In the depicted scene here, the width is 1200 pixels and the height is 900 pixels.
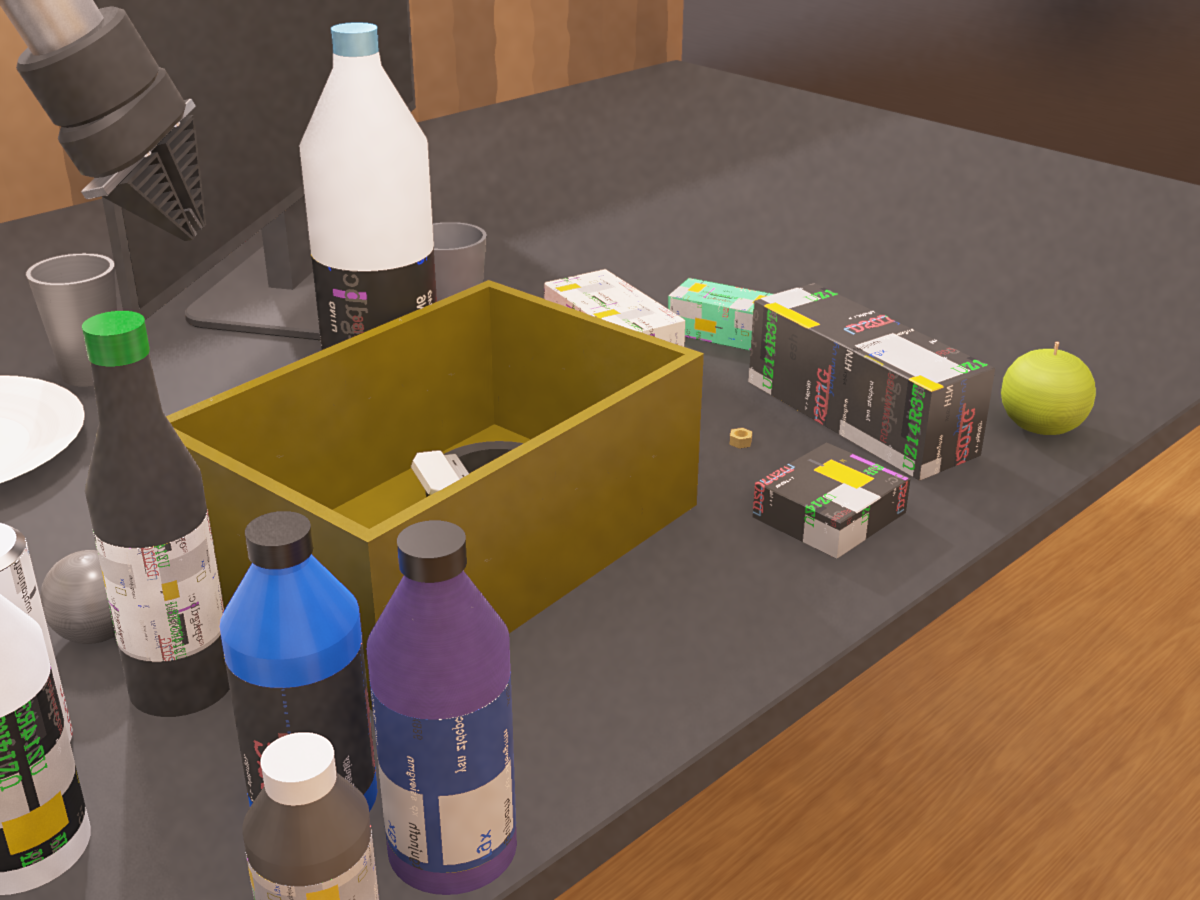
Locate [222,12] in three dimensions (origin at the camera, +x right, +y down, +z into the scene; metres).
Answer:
(-0.300, -0.348, 1.073)

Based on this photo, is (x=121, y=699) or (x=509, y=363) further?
(x=509, y=363)

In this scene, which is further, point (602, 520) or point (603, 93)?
point (603, 93)

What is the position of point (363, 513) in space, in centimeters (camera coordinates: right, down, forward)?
(-16.7, 4.5, 95.0)

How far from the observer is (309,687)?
63.8 cm

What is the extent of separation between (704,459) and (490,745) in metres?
0.44

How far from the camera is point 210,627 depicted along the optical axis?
0.76 meters

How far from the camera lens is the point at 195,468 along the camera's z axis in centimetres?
72.5

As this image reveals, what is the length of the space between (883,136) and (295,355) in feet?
3.03

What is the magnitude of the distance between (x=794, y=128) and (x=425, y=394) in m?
0.97

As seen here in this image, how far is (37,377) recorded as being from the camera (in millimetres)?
1141

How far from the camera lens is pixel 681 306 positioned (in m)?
1.20

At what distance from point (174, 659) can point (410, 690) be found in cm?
21.7

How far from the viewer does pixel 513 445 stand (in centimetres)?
98.7

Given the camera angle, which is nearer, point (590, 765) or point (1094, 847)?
point (590, 765)

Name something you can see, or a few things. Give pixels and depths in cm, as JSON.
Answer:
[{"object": "plug", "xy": [437, 470], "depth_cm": 92.6}, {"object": "nut", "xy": [740, 438], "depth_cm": 103.5}]

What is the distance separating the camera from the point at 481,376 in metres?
1.03

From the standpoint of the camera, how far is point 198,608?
744 millimetres
